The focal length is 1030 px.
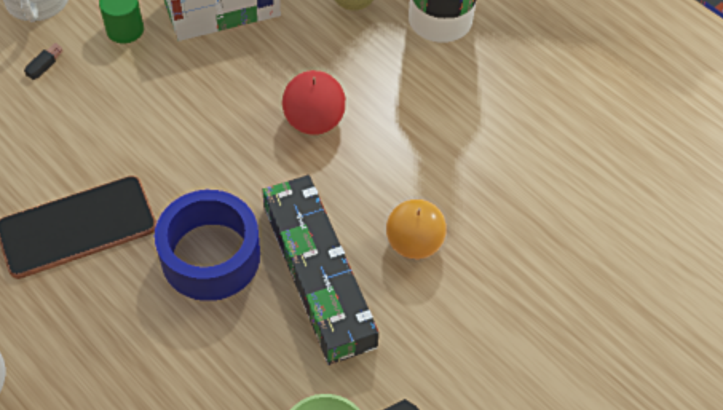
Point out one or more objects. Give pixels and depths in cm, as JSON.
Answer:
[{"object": "cylinder", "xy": [122, 15], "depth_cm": 114.0}, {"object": "phone", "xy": [75, 227], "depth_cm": 103.9}]

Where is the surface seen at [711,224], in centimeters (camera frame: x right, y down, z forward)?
(36.5, 2.0, 107.7)

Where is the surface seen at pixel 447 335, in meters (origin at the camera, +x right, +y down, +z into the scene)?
(0.084, 0.128, 0.999)

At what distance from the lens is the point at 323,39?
1.193 metres

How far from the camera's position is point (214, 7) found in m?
1.159

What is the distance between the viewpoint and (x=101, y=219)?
1045 millimetres

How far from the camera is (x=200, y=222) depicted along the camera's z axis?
1048mm

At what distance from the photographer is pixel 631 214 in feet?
3.544

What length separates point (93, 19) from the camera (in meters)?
1.197

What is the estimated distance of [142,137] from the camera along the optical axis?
3.644 ft

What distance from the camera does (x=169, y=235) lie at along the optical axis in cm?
100.9
